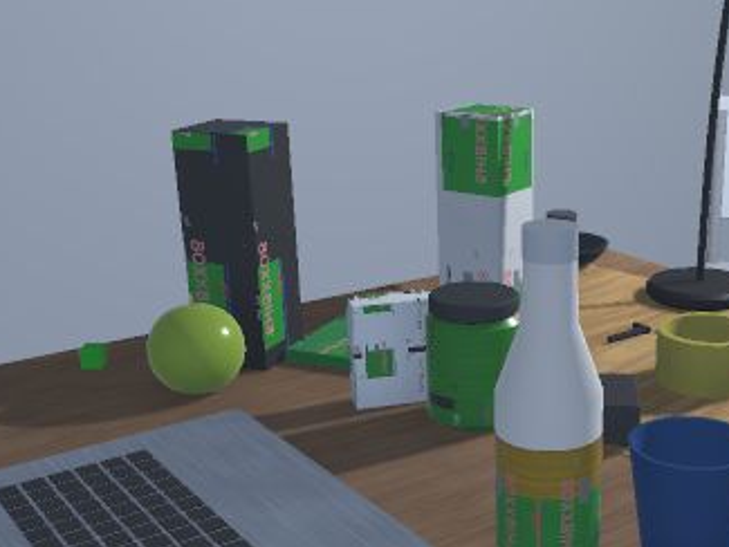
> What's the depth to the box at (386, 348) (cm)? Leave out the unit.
94.7
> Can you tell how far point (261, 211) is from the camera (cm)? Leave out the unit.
102.7
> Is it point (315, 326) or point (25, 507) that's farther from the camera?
point (315, 326)
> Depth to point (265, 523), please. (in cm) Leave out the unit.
74.9
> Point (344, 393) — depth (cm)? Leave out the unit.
99.5
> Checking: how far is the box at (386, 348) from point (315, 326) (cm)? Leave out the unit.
24.0
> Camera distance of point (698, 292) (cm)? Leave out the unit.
116.6
